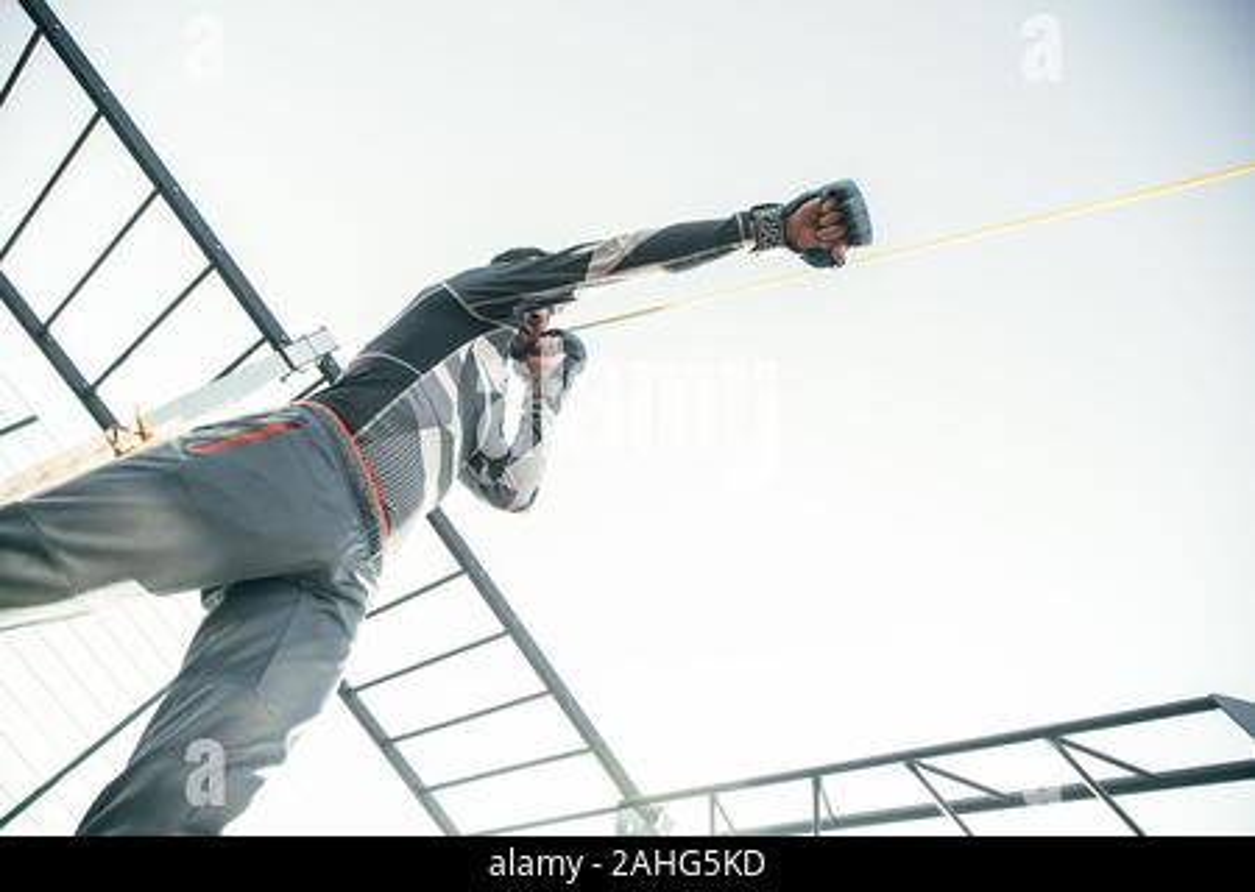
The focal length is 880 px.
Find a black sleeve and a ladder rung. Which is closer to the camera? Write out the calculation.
Black sleeve: pixel (595, 266), depth ≈ 132.9 cm
Ladder rung: pixel (508, 770), depth ≈ 387.0 cm
Compare the depths: 132.9 < 387.0
Closer: black sleeve
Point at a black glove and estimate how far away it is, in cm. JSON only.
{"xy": [843, 210], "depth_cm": 130.6}
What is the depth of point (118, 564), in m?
0.93
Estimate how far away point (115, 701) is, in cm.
330.3
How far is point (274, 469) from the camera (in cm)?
105.0
